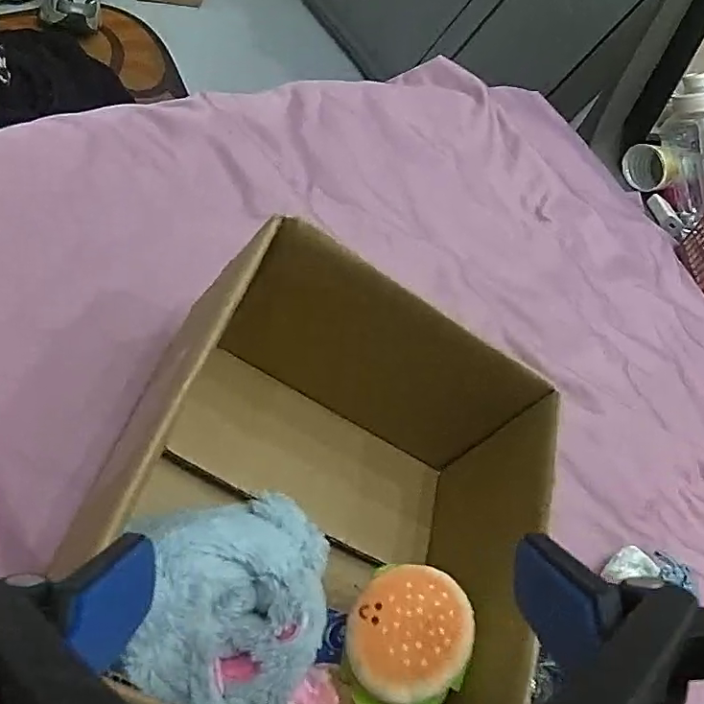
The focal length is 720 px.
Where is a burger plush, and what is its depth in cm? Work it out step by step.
Location: (410, 638)
Endpoints: (344, 632), (473, 650)
Size in pixels = √((473 − 344)² + (650 − 632)²) = 130 px
Actual size ≈ 4.8 cm
Distance = focal length × actual size ÷ size in pixels = 720 × 4.8 ÷ 130 = 26.6 cm
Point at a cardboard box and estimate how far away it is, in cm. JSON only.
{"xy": [497, 446], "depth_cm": 33.4}
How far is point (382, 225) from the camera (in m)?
0.451
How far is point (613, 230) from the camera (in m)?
0.593
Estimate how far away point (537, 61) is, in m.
1.203
